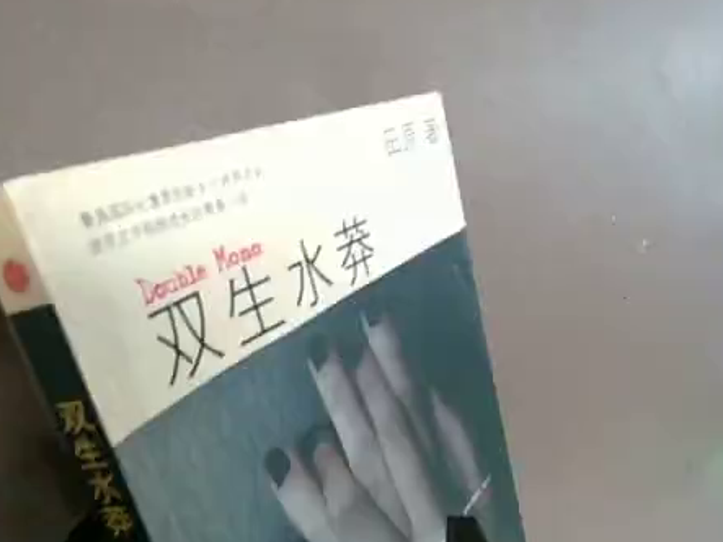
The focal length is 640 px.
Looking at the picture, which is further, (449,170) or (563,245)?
(563,245)

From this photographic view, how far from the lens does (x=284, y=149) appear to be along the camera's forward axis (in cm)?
16.3

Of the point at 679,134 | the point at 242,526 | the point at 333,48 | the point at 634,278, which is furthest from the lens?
the point at 679,134

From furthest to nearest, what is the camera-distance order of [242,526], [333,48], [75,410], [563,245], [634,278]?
[634,278], [563,245], [333,48], [242,526], [75,410]

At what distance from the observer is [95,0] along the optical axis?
158mm

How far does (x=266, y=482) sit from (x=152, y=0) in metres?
0.13

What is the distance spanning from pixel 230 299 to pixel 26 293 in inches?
1.84

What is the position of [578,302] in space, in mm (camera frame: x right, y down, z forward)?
(112, 17, 336)

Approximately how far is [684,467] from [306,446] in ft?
1.25

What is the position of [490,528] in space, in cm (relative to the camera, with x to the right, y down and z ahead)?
(4.9, 9.9, 23.8)

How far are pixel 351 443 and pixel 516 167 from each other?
0.17 metres

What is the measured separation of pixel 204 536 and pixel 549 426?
224mm

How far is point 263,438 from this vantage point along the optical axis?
145mm

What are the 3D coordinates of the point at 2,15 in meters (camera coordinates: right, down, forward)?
(-0.081, -0.058, 0.142)

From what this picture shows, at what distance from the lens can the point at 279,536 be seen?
5.71 inches

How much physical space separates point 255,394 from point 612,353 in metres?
0.28

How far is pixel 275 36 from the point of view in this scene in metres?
0.20

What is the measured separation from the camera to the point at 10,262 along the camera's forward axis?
105 mm

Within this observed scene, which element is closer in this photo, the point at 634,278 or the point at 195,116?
the point at 195,116

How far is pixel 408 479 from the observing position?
196 millimetres

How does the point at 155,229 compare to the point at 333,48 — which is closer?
the point at 155,229

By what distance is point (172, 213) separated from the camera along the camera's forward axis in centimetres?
13.2

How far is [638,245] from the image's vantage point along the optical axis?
1.288ft
